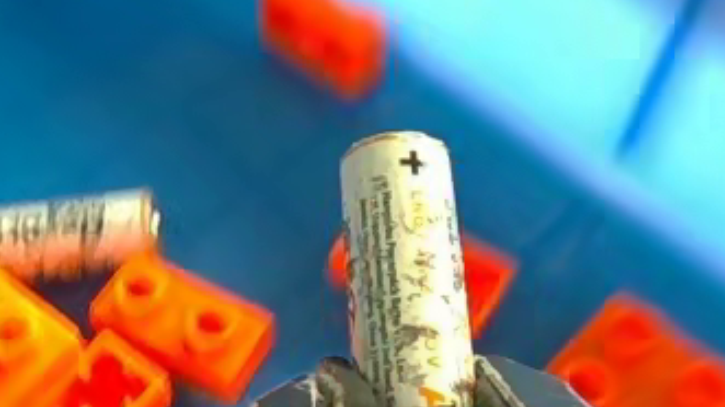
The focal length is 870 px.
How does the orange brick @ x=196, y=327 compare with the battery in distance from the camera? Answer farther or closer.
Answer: farther
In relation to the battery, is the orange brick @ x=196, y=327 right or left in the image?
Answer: left
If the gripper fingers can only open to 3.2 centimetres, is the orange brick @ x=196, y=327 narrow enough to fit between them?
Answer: yes
